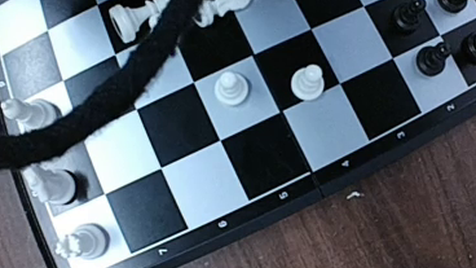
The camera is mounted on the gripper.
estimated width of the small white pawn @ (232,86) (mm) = 16
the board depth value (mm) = 203
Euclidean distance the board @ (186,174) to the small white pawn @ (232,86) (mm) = 47
